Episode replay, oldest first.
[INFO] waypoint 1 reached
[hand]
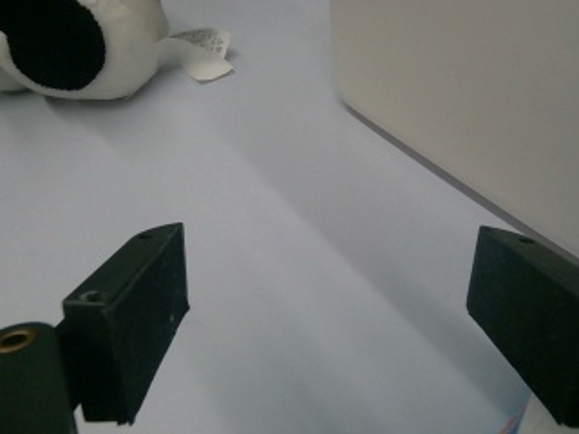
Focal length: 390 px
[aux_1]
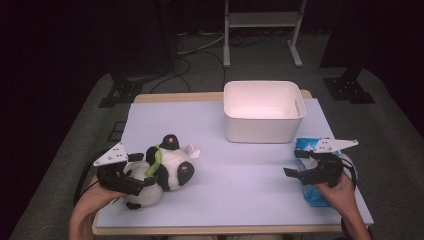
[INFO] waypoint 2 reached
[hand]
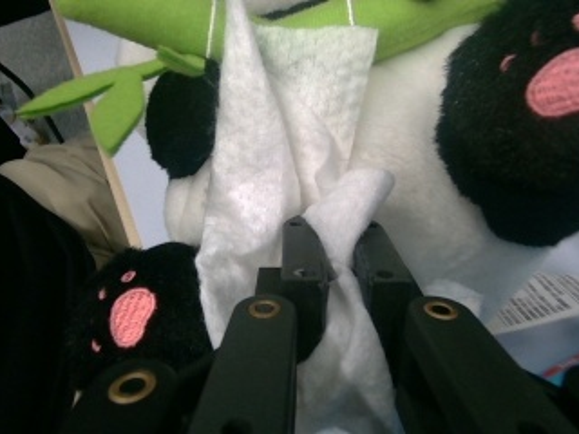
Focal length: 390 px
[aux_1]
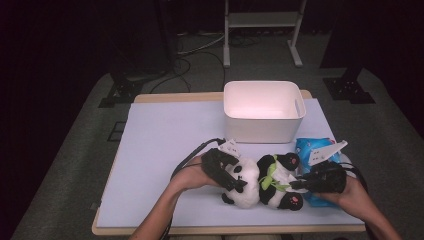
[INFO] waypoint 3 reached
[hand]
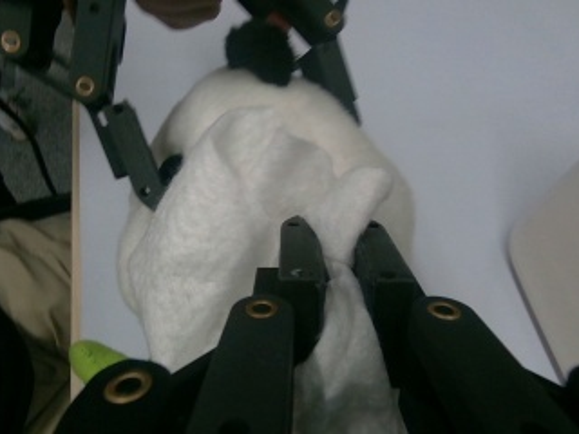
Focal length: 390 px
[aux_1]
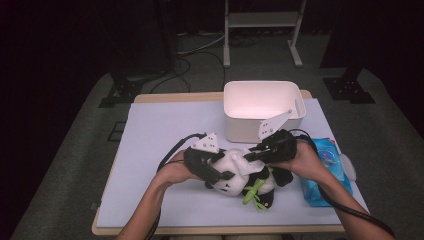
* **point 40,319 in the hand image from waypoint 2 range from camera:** 290 millimetres
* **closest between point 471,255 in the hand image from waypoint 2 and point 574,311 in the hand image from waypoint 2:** Point 471,255 in the hand image from waypoint 2
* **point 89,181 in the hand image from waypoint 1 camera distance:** 288 millimetres
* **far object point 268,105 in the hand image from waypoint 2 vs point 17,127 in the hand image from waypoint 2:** Point 17,127 in the hand image from waypoint 2
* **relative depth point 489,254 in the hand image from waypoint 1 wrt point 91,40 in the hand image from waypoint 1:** -213 millimetres
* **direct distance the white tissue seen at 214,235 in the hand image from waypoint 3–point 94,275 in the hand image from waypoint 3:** 191 millimetres
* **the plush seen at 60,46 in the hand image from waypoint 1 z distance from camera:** 305 millimetres
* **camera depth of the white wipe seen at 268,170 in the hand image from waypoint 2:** 111 millimetres
